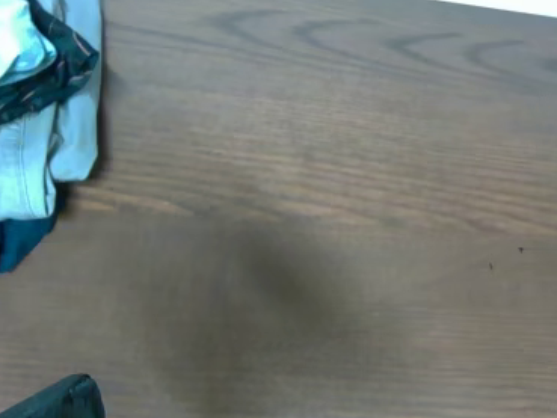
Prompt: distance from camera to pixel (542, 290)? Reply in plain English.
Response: Pixel (542, 290) lies at roughly 40 centimeters from the camera.

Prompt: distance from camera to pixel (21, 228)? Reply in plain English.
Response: Pixel (21, 228) lies at roughly 38 centimeters from the camera.

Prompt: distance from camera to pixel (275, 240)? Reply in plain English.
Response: Pixel (275, 240) lies at roughly 40 centimeters from the camera.

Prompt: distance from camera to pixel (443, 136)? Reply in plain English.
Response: Pixel (443, 136) lies at roughly 49 centimeters from the camera.

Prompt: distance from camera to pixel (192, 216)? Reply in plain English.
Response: Pixel (192, 216) lies at roughly 41 centimeters from the camera.

